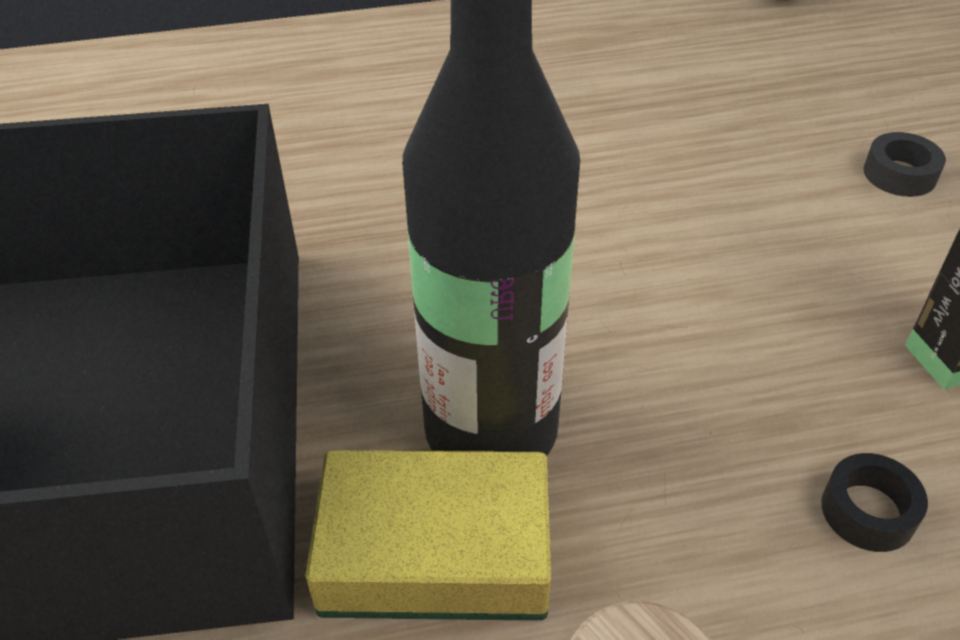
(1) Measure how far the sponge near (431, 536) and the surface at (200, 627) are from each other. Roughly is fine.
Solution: 120 millimetres
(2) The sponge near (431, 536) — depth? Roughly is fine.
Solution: 452 millimetres
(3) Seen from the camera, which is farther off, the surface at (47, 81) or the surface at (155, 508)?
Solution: The surface at (47, 81)
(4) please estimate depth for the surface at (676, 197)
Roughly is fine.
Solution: 682 millimetres
